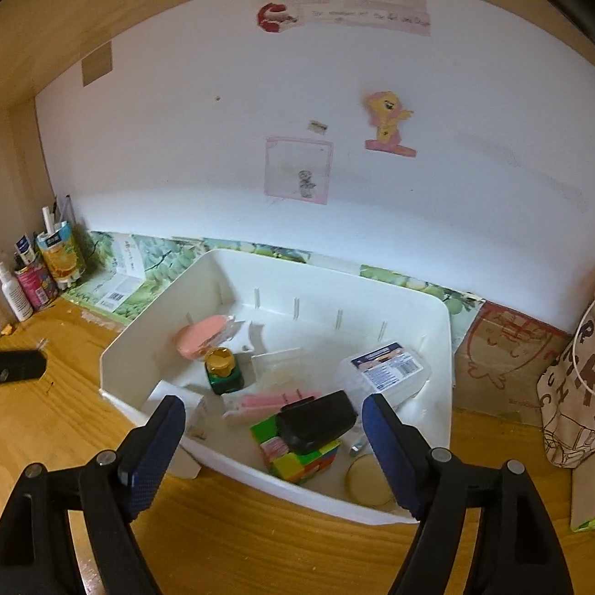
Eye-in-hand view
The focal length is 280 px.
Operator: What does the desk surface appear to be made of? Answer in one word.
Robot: Wood
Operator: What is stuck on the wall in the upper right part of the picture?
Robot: It is a cutout of a yellow cartoon pony with a pink mane.
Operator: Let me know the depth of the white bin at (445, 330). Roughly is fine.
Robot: It's roughly 259 mm from the lens.
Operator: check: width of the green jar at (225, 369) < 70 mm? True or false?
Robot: true
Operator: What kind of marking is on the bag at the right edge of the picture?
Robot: It has dark brown lettering and shapes printed on a pale background.
